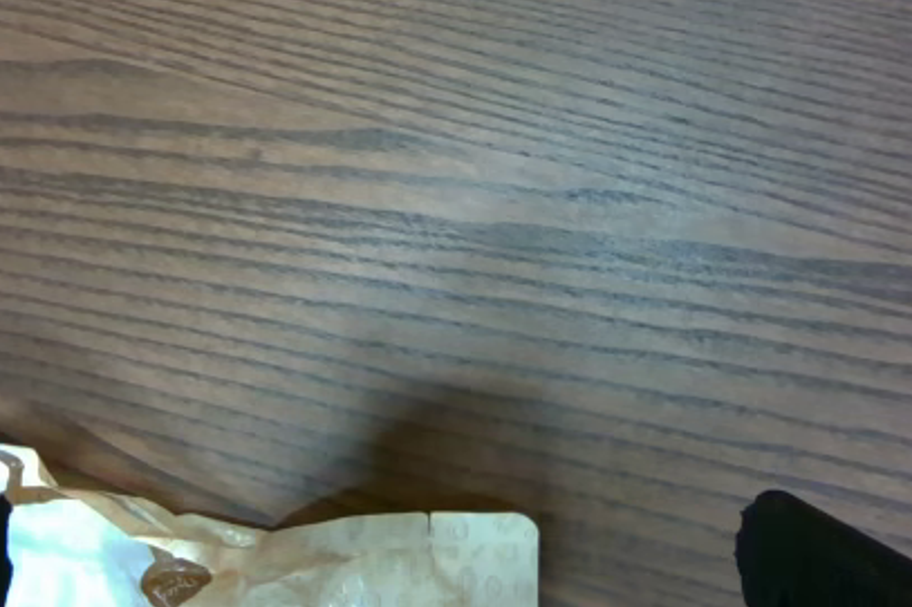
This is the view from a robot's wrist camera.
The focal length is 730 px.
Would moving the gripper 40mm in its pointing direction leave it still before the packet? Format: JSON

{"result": true}

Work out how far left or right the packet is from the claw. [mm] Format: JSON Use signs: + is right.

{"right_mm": -70}

